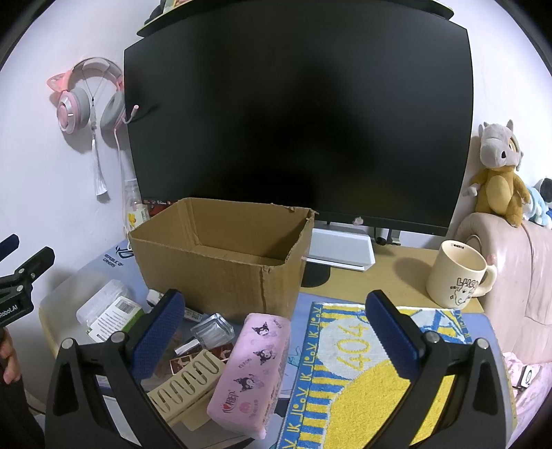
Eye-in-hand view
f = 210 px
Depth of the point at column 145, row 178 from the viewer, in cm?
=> 37.3 cm.
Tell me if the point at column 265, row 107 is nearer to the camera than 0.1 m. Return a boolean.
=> False
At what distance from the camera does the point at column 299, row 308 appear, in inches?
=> 10.9 in.
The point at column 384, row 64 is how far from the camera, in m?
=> 0.185 m.
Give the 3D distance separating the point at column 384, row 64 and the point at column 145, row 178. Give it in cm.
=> 46.2 cm.
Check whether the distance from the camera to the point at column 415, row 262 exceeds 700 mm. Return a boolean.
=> False
